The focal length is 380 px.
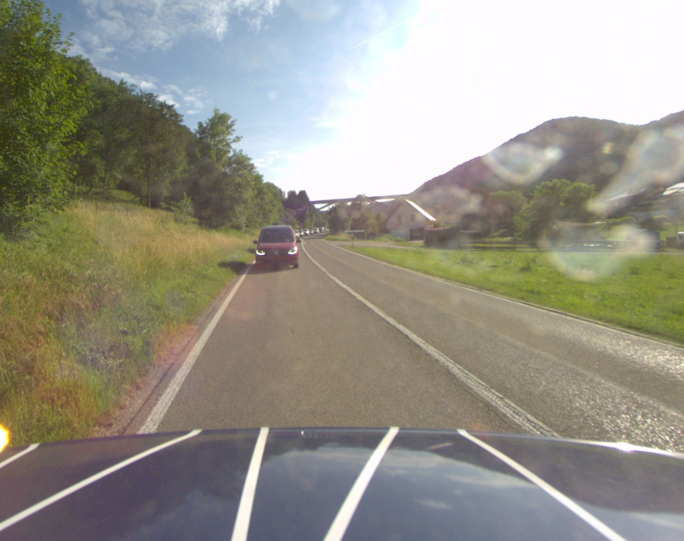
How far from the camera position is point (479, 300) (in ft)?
30.1

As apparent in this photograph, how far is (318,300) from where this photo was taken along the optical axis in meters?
9.14

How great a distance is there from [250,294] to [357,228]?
62.8m

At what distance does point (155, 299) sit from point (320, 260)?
12384 mm

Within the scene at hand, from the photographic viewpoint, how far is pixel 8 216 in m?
8.52

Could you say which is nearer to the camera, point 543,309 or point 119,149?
point 543,309

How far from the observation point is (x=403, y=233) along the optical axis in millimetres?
74484

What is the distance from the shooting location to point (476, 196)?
81679 mm

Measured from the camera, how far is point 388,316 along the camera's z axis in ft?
24.8

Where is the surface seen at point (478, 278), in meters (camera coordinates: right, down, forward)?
(4.10, 0.18, 13.22)

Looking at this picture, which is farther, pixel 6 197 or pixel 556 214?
pixel 556 214

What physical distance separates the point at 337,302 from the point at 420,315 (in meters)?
1.96

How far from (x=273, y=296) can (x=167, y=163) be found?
2197 inches

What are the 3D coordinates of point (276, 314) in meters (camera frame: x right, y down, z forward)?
(-1.35, 0.86, 7.65)

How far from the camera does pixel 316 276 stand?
1354 centimetres

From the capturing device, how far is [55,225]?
11.4 meters

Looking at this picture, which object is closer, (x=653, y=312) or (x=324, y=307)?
(x=324, y=307)

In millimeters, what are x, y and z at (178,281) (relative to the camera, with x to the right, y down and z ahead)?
(-5299, 392, 11644)

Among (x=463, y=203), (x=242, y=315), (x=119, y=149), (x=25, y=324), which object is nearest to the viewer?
(x=25, y=324)

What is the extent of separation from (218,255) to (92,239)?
8.47 m

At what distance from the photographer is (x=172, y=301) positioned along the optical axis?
7086 mm

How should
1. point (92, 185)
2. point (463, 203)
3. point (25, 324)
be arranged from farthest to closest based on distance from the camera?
point (463, 203)
point (92, 185)
point (25, 324)

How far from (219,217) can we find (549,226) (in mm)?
45627
